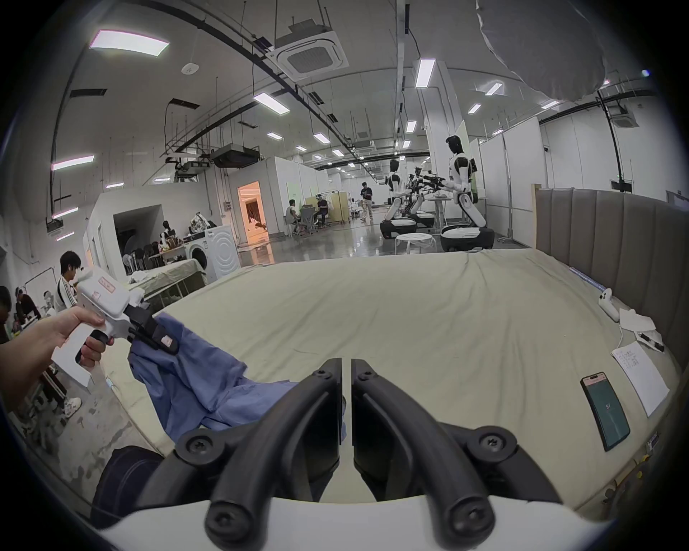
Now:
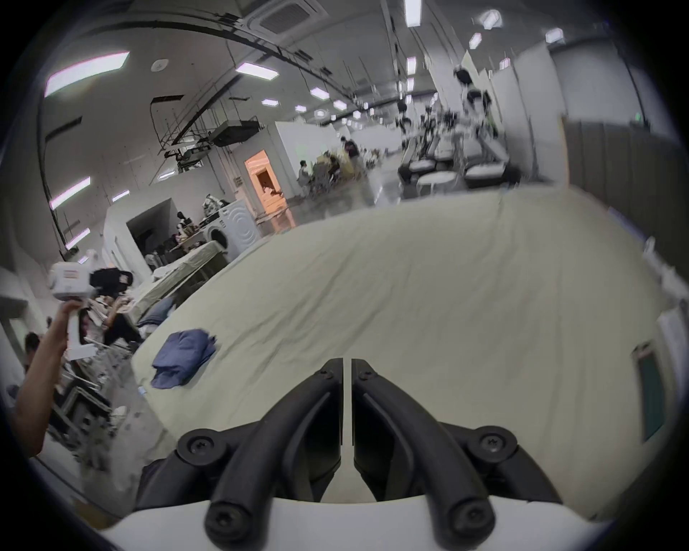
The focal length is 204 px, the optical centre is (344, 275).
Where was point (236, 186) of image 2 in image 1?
[224, 210]
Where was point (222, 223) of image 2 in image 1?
[205, 244]
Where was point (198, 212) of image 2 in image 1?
[184, 226]
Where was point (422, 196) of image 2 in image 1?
[398, 251]
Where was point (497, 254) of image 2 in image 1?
[454, 307]
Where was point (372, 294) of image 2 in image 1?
[340, 331]
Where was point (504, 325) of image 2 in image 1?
[451, 363]
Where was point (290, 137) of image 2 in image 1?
[285, 175]
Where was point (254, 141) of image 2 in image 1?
[251, 171]
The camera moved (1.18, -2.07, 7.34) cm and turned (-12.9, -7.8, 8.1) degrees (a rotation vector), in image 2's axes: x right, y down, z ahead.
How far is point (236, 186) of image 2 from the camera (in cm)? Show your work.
In image 1: (224, 210)
Lens distortion: too large to triangulate
Depth ≈ 680.1 cm
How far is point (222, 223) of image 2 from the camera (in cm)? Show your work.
In image 1: (205, 244)
Lens distortion: too large to triangulate
Depth ≈ 239.4 cm
